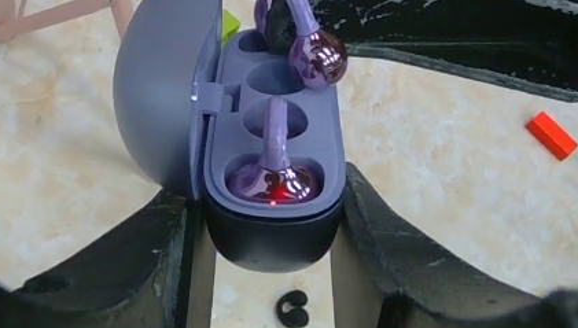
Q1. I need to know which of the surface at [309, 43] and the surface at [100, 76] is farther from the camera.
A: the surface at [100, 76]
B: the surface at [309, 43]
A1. A

